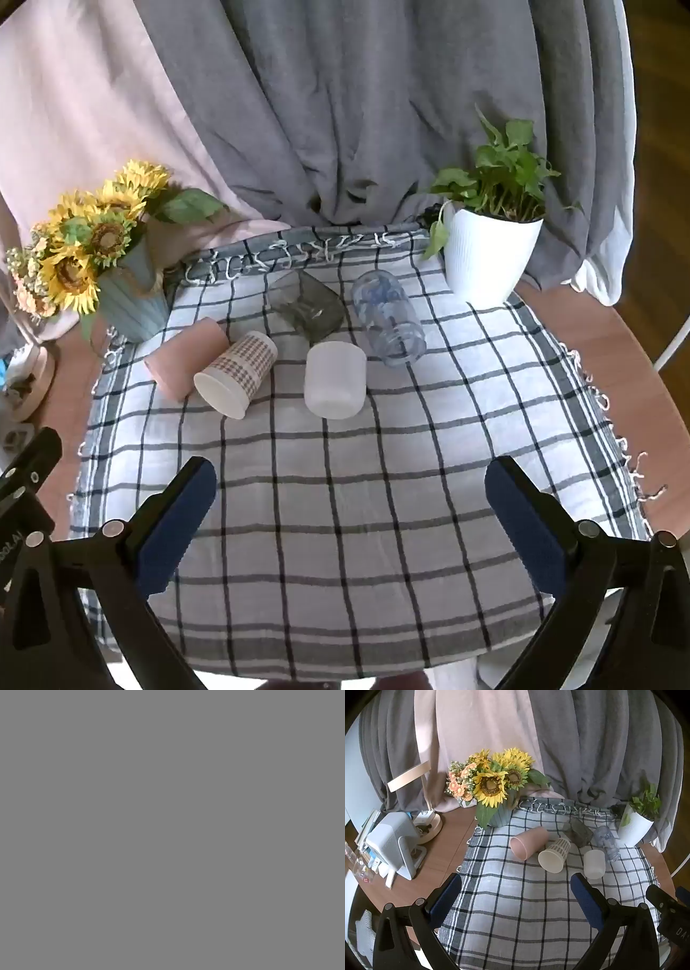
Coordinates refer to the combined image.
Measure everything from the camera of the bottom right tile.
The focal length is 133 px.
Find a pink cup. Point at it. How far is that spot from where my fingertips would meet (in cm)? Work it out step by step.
Where the fingertips would meet: pixel (515, 870), depth ≈ 13.1 cm
Pink cup: pixel (528, 842), depth ≈ 35.1 cm
Ahead = object depth - fingertip depth = 35.1 - 13.1 = 22.0 cm
Right of the fingertips ≈ 3.4 cm
Down from the fingertips ≈ -1.9 cm
Distance = √(ahead² + right² + down²) = √(22.0² + 3.4² + (-1.9)²) = 22.3 cm
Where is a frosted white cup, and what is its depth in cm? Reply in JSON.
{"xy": [594, 864], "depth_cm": 30.0}
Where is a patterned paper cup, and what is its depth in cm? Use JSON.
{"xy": [555, 855], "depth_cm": 31.3}
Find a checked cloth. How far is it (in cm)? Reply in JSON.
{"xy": [517, 906], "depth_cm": 28.8}
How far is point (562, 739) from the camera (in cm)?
33.6
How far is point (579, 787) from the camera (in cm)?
46.8
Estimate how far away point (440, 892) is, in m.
0.074
